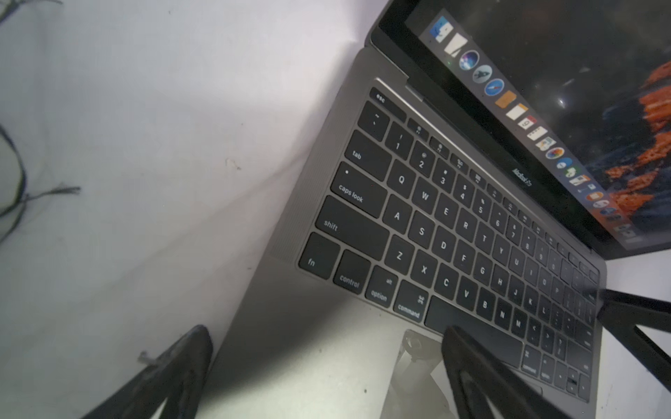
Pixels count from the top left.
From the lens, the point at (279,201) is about 11.1 cm away.
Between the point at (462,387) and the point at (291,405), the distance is 7.0 cm.
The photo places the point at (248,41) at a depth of 11.0 cm.
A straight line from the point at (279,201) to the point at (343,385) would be 8.7 cm long.
